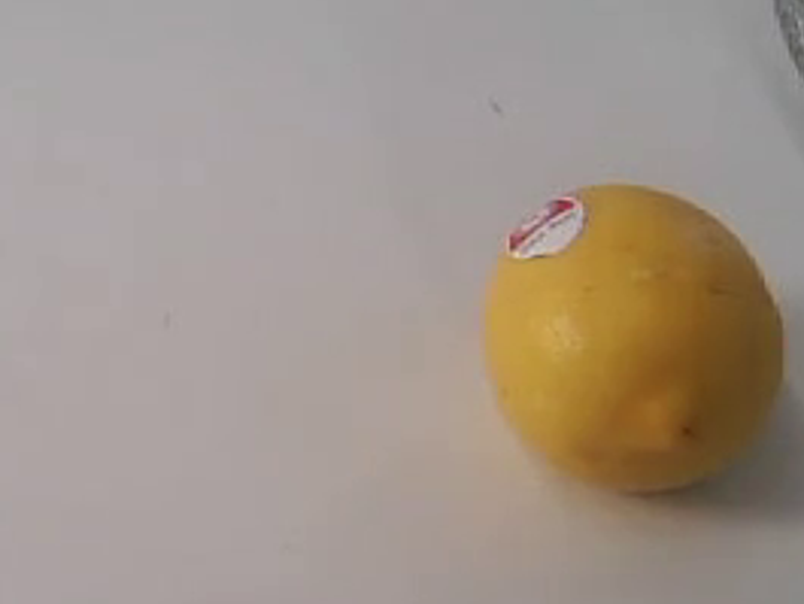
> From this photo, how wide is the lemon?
53 millimetres.
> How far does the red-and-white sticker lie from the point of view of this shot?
286 millimetres.
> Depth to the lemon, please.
265 millimetres.
